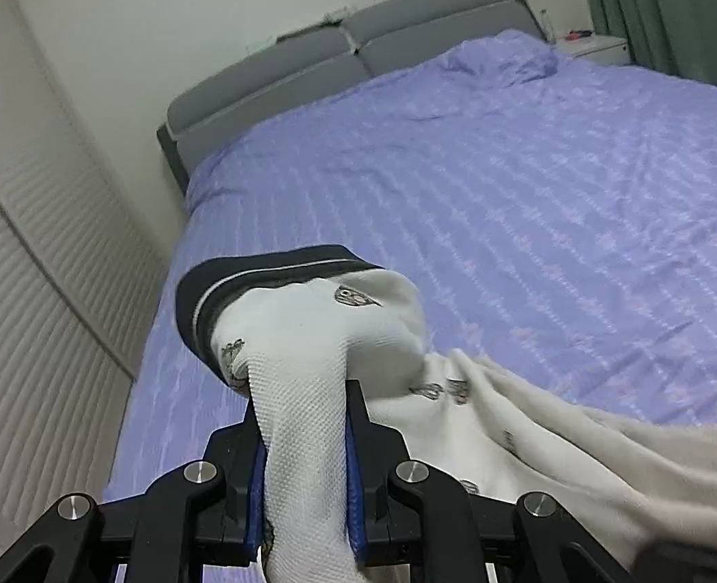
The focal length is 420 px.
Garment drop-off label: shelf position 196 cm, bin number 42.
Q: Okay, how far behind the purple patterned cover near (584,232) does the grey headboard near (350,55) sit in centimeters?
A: ~103.9 centimeters
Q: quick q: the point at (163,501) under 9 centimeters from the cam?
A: Yes
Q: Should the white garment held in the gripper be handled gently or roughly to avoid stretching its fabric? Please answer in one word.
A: Gently
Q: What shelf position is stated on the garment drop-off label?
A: 196 cm
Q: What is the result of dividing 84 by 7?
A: It is 12.
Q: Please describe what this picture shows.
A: A black two-jawed gripper holds a white garment with a dark-edged band and small printed motifs above a bed that has a purple patterned cover and a grey headboard.
